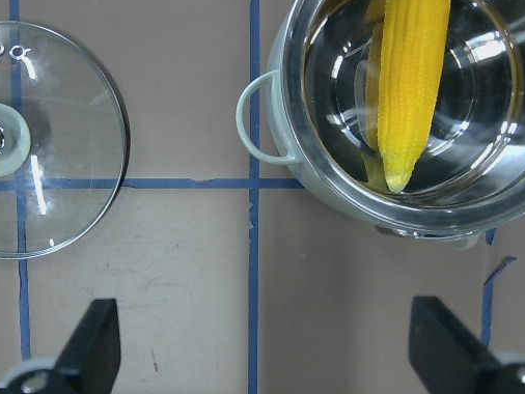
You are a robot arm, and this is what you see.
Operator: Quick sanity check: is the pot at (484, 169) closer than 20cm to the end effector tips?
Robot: No
